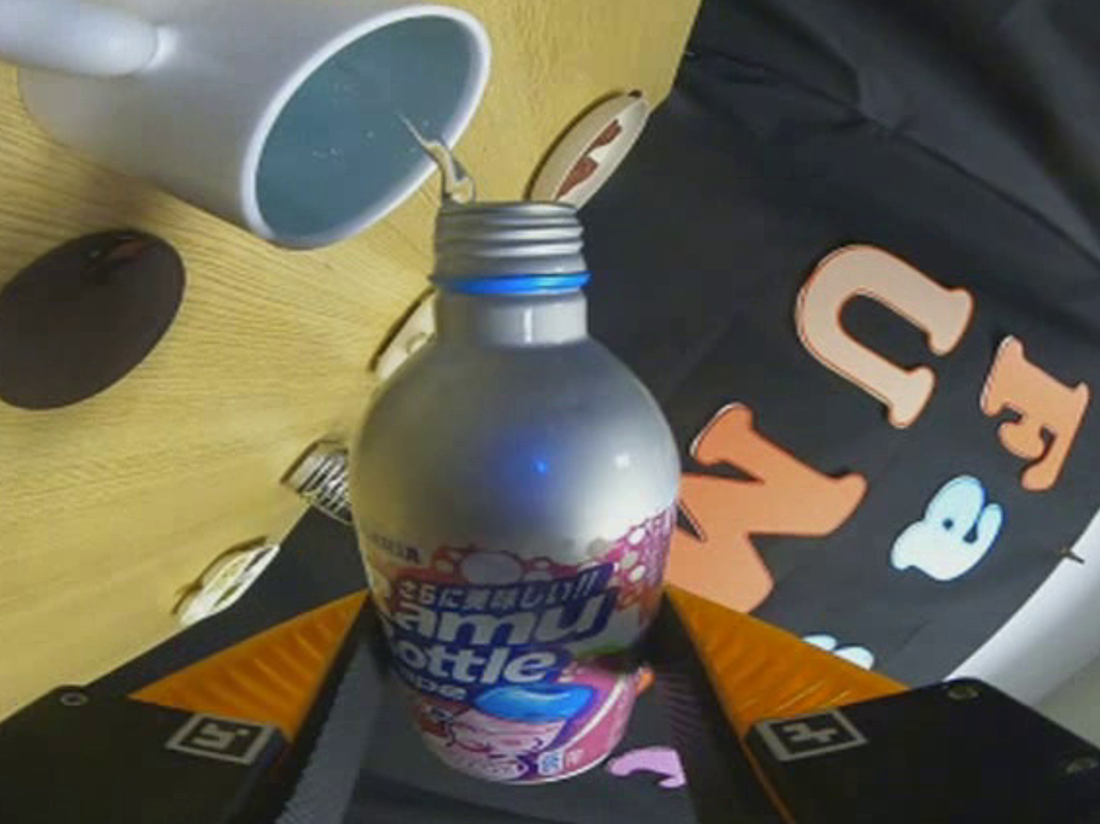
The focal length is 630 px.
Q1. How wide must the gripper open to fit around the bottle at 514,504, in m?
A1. About 0.063 metres.

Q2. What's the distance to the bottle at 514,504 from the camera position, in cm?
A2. About 10.3 centimetres.

